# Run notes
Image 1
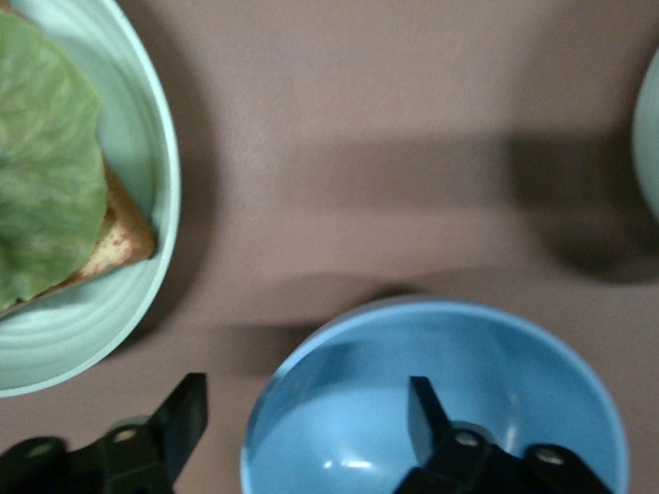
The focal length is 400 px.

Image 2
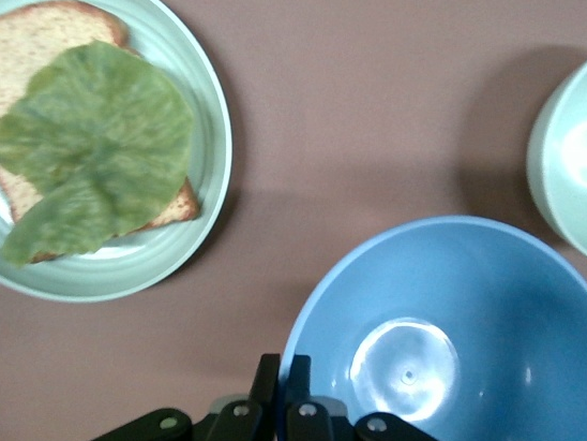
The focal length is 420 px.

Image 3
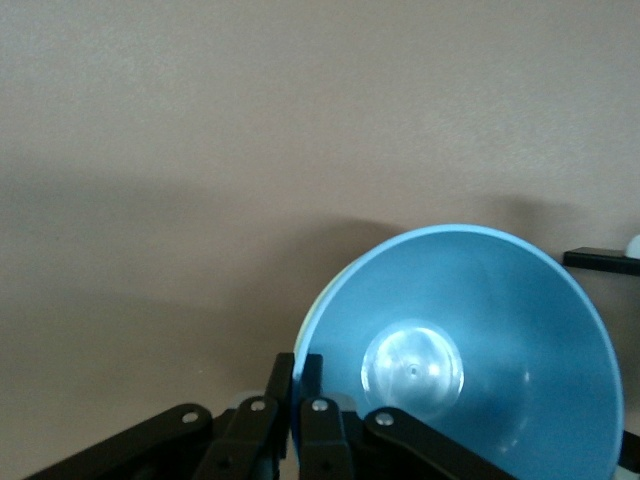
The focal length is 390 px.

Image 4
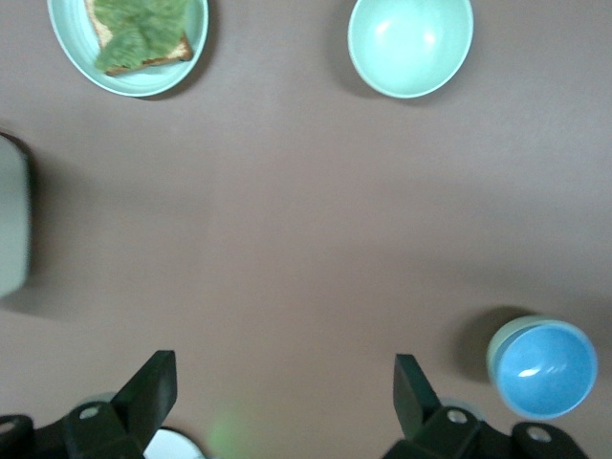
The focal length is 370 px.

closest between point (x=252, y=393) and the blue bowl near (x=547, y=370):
blue bowl near (x=547, y=370)
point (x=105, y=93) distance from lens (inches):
19.8
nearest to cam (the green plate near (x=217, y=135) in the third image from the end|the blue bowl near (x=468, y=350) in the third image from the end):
blue bowl
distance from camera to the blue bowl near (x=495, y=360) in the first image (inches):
7.0
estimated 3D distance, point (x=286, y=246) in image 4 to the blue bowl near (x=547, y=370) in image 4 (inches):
16.6
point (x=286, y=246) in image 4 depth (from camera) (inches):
21.5
